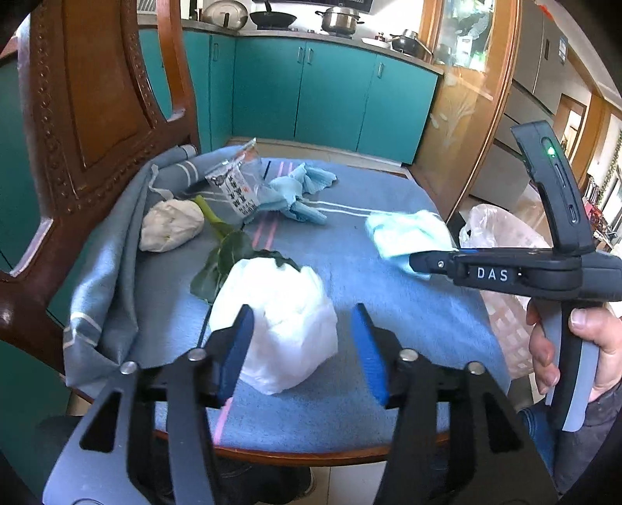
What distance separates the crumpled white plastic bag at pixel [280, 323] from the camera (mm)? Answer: Maybe 121 millimetres.
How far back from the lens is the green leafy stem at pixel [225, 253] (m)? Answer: Roughly 0.174 metres.
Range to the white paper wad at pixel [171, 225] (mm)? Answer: Approximately 208 millimetres.
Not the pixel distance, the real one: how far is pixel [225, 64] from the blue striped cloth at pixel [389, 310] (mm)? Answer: ~1424 millimetres
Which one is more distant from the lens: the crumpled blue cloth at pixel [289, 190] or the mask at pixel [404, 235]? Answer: The crumpled blue cloth sits farther back.
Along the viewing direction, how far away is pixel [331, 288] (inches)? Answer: Somewhere near 8.4 inches.
